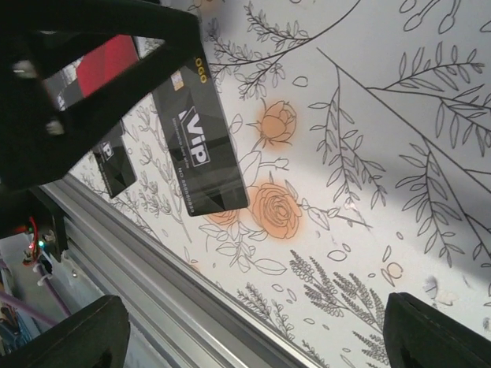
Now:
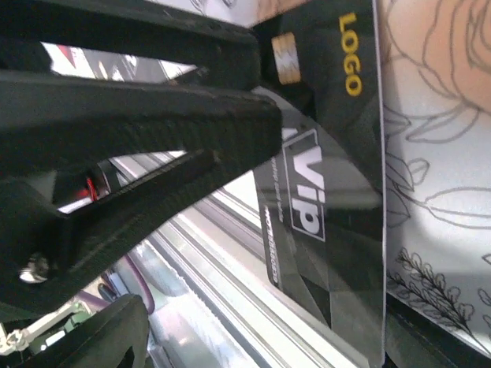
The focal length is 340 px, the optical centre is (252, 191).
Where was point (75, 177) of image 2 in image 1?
[17, 214]
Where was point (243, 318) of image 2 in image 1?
[162, 332]
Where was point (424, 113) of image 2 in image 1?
[253, 229]
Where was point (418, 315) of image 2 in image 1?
on the gripper
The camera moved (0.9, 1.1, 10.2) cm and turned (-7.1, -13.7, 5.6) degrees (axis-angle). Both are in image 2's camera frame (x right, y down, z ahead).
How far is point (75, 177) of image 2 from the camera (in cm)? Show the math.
In image 1: (17, 214)
Lens distortion: small
Without the rotation = (17, 214) rotated by (7.1, 13.7, -5.6) degrees = (123, 188)
Parallax in x = 123 - 75 = 48 px
Pixels from centre = 123 - 252 = -129 px
Depth = (focal length × move right - pixels from centre × move ahead) / parallax = (340 × 0.9 - (-129) × 10.2) / 48 = (306 - (-1315.8)) / 48 = 1621.8 / 48 = 33.8 cm
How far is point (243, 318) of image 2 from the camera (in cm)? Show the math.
In image 1: (162, 332)
Lens distortion: small
Without the rotation = (162, 332) rotated by (7.1, 13.7, -5.6) degrees = (258, 285)
Parallax in y = 285 - 318 = -33 px
Pixels from centre = 285 - 191 = 94 px
Depth = (focal length × move down - pixels from centre × move ahead) / parallax = (340 × 1.1 - 94 × 10.2) / (-33) = (374 - 958.8) / (-33) = -584.8 / (-33) = 17.7 cm
